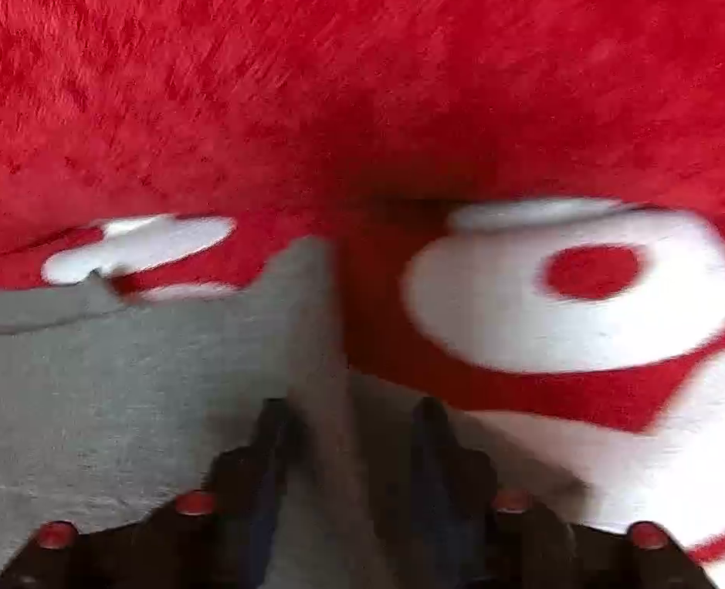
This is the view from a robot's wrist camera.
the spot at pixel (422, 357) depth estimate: 0.148 m
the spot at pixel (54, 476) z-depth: 0.154 m
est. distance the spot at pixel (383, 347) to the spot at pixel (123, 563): 0.102 m
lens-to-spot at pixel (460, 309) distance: 0.151 m
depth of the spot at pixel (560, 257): 0.154 m
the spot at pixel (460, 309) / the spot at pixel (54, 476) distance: 0.172 m
